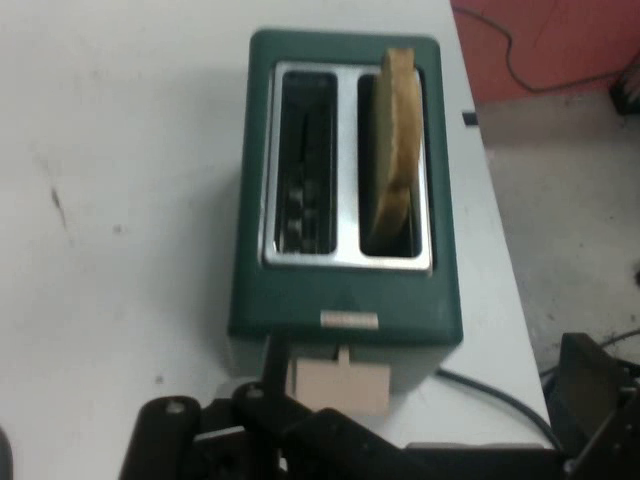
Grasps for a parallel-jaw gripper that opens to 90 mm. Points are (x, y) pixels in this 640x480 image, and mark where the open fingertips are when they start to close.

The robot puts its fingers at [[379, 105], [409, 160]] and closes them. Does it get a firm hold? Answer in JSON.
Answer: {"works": false, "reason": "too_narrow"}

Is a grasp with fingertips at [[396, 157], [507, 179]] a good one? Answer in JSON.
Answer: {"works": false, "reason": "finger_hits_object"}

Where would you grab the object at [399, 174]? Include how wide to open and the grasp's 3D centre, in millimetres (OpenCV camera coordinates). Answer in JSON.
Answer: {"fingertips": [[359, 130], [429, 134]], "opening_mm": 40, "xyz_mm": [42, -61, 346]}

